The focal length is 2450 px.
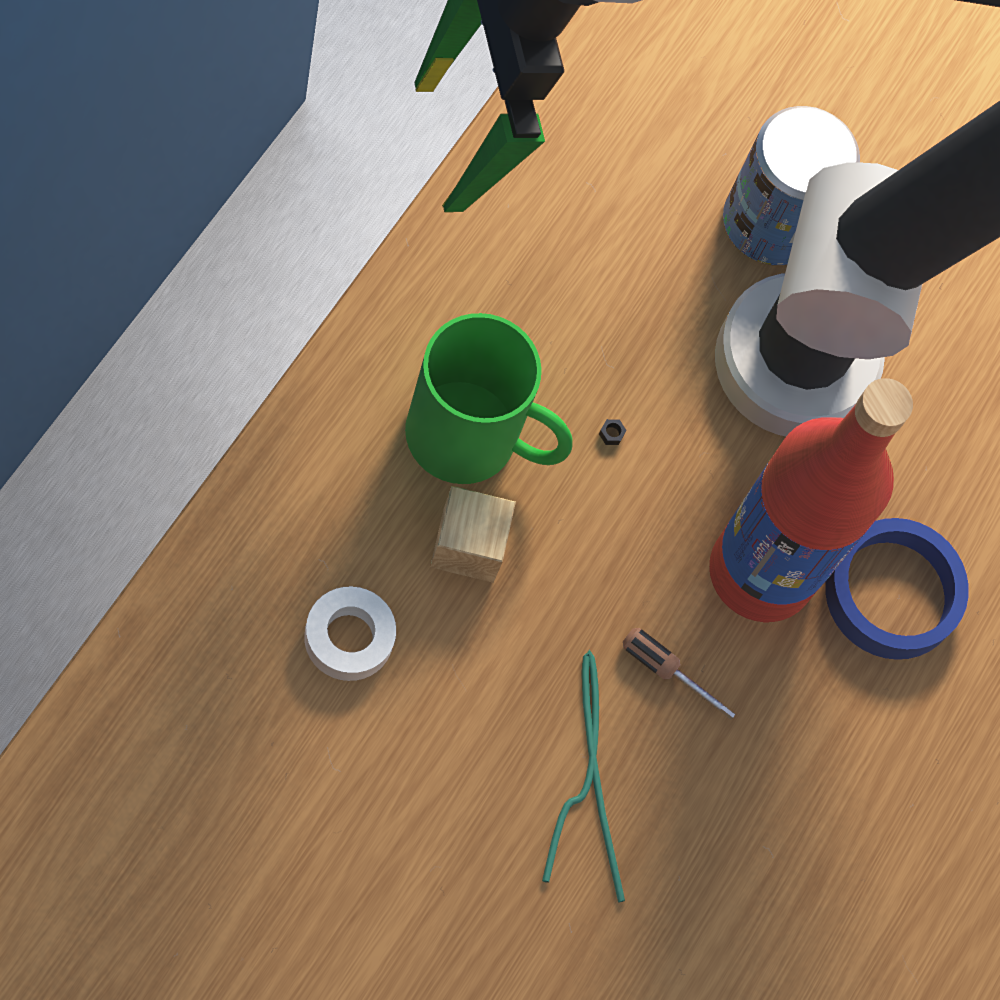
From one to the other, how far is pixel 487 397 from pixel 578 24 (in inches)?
12.47

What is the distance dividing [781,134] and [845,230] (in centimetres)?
16.6

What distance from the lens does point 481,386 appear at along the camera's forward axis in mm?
1713

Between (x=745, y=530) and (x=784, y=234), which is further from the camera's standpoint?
(x=784, y=234)

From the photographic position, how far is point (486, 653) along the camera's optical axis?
1.650 meters

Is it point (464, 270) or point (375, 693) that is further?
point (464, 270)

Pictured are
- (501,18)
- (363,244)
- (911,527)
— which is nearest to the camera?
(501,18)

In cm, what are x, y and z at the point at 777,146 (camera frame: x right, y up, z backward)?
(19.2, 24.4, -169.3)

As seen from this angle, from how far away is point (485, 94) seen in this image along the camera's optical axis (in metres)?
2.742

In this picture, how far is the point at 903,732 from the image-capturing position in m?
1.673

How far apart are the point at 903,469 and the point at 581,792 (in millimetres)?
340

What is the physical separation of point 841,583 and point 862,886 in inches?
8.10

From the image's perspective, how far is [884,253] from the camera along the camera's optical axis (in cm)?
152.8

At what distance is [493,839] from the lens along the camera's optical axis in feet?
5.268

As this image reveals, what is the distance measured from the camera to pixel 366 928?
1.573 metres

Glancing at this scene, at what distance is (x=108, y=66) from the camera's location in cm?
204.0

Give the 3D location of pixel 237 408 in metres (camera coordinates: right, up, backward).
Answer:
(-0.275, 0.096, -2.567)
